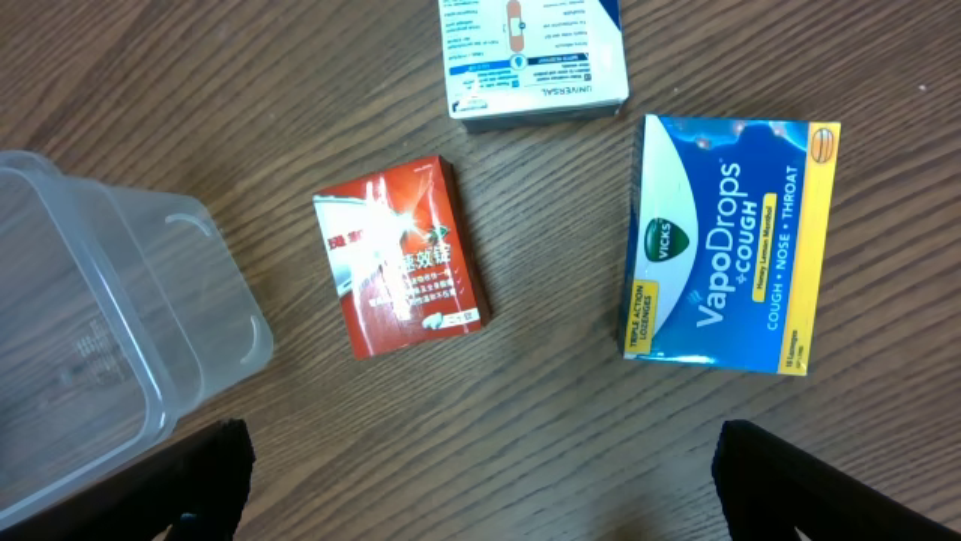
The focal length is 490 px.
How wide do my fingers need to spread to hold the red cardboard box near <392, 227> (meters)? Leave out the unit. 0.069
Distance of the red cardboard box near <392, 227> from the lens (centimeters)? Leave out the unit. 23.7
